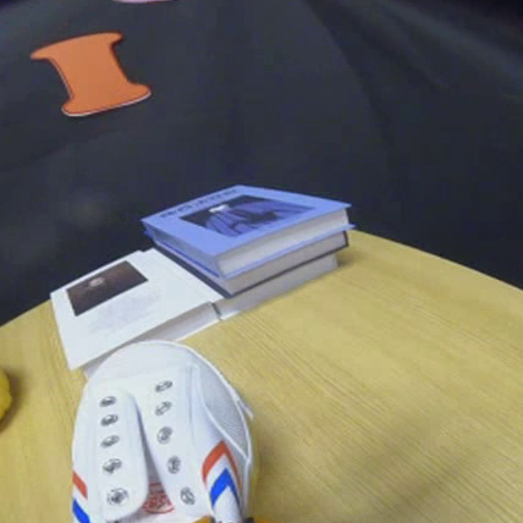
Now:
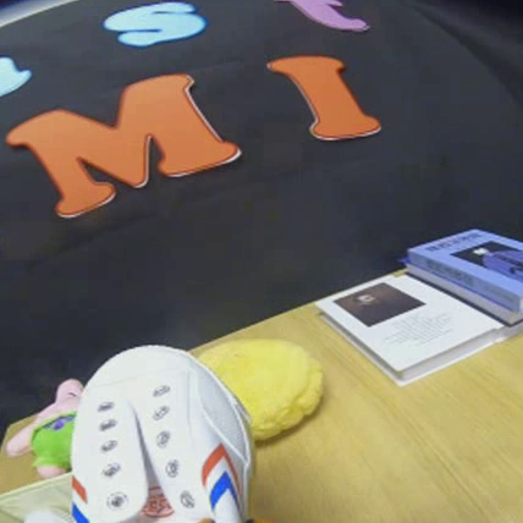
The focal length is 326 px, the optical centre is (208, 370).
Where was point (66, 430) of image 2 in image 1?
out of view
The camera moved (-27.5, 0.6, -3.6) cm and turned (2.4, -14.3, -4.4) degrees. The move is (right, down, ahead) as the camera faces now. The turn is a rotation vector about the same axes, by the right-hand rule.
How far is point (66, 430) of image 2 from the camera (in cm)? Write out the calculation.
Match in image 1: out of view, so can't triangulate
Depth by eye ≈ 38.4 cm
